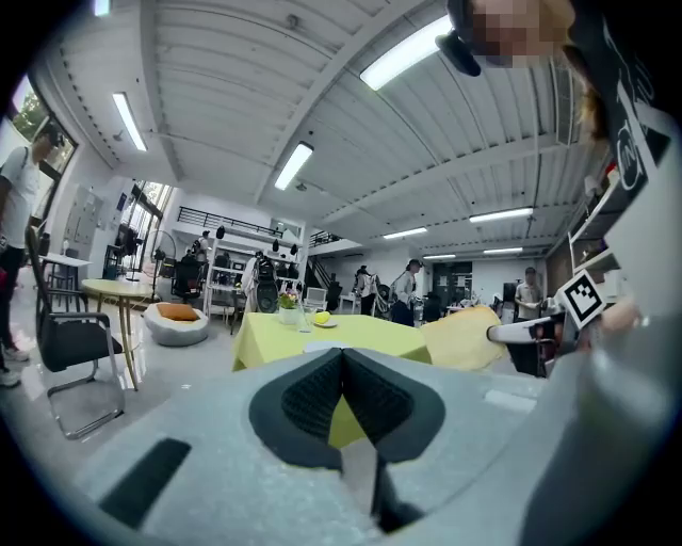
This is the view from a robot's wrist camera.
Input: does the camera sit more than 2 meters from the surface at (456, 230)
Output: Yes.
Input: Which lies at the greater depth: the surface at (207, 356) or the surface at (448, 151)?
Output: The surface at (448, 151).
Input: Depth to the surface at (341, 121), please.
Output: 1.54 meters.
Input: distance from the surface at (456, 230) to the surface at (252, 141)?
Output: 5.11 meters.
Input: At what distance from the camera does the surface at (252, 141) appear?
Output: 1.83 meters.
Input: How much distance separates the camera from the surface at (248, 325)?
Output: 0.58 meters.
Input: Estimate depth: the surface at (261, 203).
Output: 3.59 meters.
